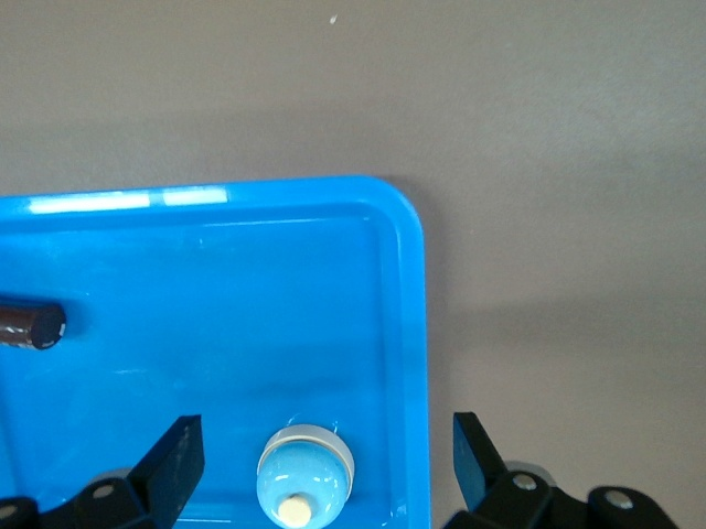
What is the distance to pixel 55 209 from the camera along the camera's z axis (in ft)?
0.782

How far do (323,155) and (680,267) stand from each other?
0.219m

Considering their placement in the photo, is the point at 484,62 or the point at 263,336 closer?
the point at 484,62

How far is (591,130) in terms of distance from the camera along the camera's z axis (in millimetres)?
237

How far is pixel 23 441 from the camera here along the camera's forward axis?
30.8 centimetres

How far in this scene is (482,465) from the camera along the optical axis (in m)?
0.115

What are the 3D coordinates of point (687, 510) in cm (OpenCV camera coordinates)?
(21.5, 15.8, 27.5)

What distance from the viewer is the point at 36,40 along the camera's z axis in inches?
10.11

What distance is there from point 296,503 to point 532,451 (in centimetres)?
15.4

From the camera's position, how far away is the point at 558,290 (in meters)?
0.256

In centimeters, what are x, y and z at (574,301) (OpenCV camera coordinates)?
(13.2, 2.1, 25.6)

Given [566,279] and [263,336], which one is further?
[263,336]

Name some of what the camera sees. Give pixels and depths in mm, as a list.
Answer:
- bell (306,471): 257 mm

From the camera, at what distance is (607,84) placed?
232 mm

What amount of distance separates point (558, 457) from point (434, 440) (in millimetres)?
82

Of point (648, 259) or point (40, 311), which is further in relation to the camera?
point (40, 311)

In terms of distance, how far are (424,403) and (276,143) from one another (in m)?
0.175

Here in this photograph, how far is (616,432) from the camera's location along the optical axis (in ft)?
0.884
